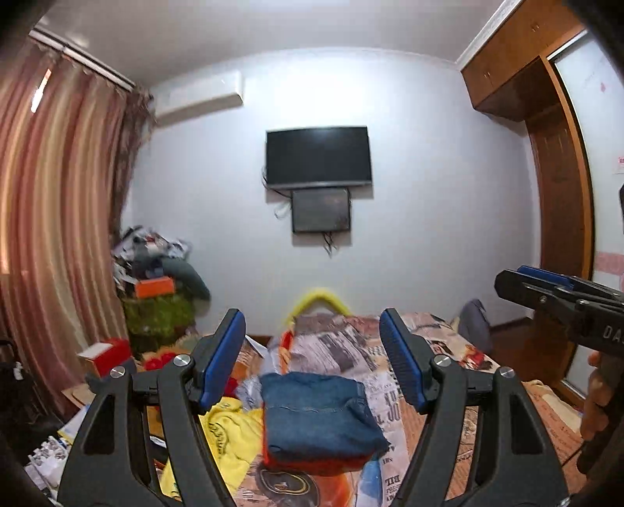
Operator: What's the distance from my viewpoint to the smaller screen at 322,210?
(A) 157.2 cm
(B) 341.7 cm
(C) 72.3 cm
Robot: (A)
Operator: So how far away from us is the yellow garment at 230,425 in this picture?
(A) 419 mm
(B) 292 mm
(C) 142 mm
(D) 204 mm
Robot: (A)
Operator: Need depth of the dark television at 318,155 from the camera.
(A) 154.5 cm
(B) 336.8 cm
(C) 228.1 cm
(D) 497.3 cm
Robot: (A)
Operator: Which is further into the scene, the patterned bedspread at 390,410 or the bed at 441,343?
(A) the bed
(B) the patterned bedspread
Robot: (A)
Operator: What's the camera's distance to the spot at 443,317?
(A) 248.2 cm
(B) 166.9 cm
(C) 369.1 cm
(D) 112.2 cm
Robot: (B)
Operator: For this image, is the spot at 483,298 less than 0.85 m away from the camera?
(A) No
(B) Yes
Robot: (A)
